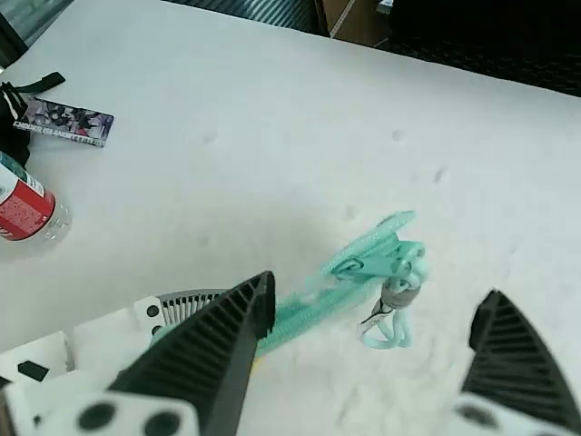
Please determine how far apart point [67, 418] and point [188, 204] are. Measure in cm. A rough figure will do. Approximately 39 centimetres.
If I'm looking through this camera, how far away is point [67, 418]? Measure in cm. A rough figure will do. Approximately 7 centimetres.
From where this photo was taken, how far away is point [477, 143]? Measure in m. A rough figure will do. Approximately 0.43 metres.
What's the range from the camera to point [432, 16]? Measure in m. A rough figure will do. Approximately 0.63 metres.
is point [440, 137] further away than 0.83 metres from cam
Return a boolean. False
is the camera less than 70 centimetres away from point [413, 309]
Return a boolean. True
